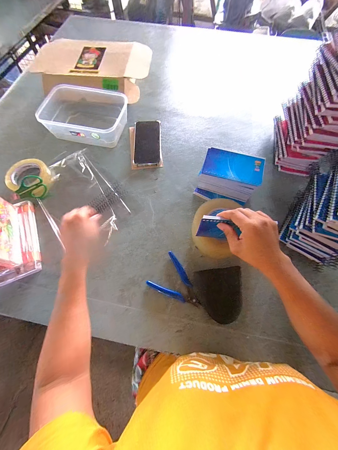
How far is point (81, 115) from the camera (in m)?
0.493
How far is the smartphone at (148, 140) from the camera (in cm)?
52.9
